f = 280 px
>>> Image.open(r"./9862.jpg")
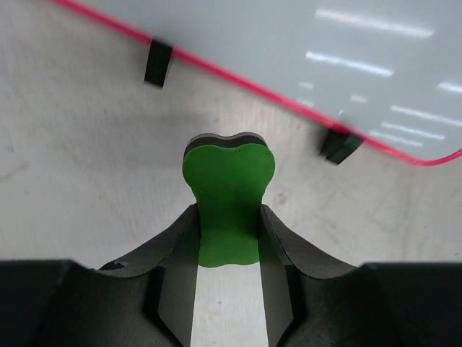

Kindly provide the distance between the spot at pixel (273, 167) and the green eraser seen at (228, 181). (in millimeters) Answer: 21
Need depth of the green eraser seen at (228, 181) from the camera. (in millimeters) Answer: 128
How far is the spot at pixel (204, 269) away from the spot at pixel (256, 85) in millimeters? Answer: 161
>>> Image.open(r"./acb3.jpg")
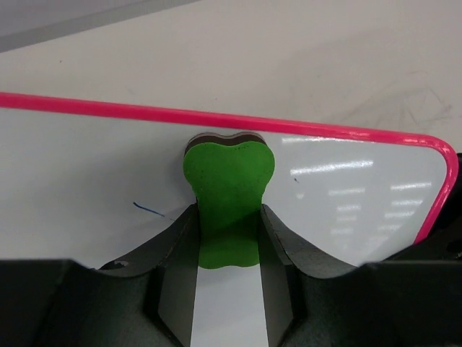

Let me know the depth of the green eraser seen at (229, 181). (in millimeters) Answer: 130
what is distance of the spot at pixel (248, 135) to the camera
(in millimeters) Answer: 134
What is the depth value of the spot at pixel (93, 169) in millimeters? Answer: 145
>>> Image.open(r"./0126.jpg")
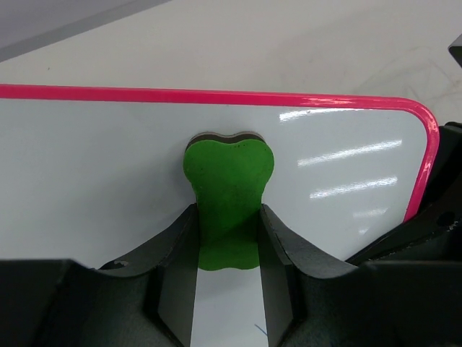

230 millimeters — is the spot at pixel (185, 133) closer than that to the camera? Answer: yes
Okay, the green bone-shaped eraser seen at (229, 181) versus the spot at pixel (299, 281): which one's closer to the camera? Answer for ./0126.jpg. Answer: spot at pixel (299, 281)
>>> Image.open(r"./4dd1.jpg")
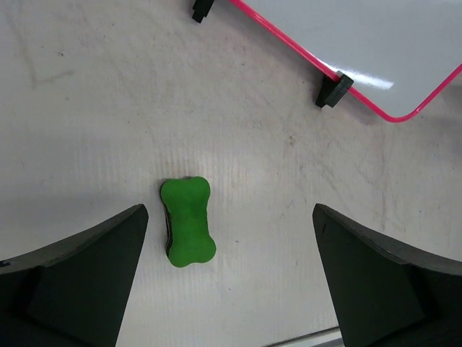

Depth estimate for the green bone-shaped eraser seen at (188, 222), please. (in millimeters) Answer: 231
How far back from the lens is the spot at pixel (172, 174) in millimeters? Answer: 243
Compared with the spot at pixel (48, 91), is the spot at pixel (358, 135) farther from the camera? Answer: yes
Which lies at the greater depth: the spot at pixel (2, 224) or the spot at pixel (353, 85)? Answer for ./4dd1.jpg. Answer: spot at pixel (353, 85)
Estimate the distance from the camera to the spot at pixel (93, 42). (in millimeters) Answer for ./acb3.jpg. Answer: 330
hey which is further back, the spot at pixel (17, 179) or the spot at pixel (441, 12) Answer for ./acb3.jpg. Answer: spot at pixel (441, 12)
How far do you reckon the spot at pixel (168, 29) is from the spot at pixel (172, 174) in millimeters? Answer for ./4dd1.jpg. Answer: 122
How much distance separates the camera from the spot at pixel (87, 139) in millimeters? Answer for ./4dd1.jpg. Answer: 218
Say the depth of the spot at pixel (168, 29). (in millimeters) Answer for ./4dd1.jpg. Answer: 240
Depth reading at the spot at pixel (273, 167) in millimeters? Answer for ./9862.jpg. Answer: 128
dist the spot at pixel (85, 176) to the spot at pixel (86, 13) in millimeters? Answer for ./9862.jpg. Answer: 113
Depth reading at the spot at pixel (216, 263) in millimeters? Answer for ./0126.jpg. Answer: 146
